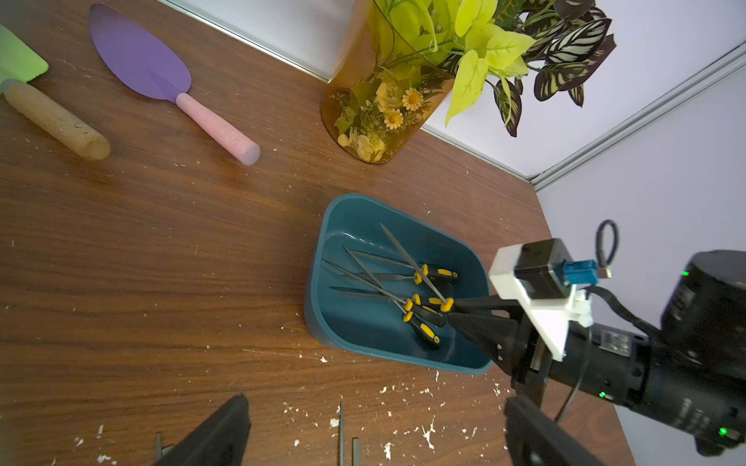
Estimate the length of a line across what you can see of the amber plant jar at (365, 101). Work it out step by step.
Real size ~ 15.8 cm
Edge pixels: (337, 142), (407, 42)
Size in the image = sqrt((407 - 337)**2 + (142 - 42)**2) = 122 px
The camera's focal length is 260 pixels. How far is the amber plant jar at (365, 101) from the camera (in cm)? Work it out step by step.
Distance from the camera = focal length * real size / size in the image = 260 * 15.8 / 122 = 33.7 cm
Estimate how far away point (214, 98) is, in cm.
32.5
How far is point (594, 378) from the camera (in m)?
0.211
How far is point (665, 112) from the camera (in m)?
0.564
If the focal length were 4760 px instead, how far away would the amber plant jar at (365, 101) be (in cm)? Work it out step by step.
Distance from the camera = focal length * real size / size in the image = 4760 * 15.8 / 122 = 616.5 cm
